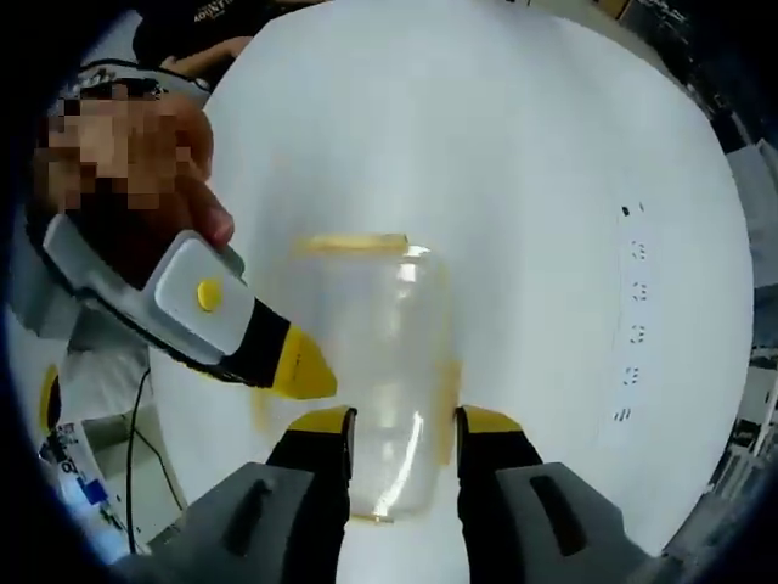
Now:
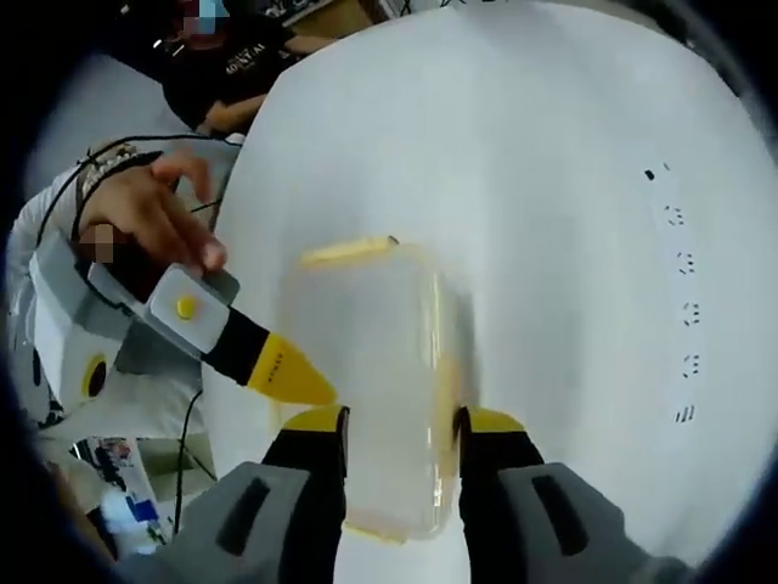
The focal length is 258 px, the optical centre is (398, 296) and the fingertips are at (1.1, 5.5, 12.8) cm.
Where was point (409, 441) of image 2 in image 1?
[401, 433]
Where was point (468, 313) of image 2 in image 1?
[456, 312]
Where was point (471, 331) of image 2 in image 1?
[457, 329]
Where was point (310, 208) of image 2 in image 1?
[292, 181]
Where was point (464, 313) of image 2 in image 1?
[456, 313]
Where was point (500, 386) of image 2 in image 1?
[478, 381]
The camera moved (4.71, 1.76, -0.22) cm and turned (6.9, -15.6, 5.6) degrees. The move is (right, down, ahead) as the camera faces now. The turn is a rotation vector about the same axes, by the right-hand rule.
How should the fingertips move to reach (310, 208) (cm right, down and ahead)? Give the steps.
Same point in image 1: (292, 181)
Lens distortion: too large to triangulate
Estimated depth ≈ 25.9 cm
Right of the camera ≈ -9.7 cm
Down from the camera ≈ -9.6 cm
Offset = (right, down, depth) − fingertips = (-9.7, -9.6, 25.9) − (1.1, 5.5, 12.8) = (-10.8, -15.1, 13.1) cm
Between the fingers? no
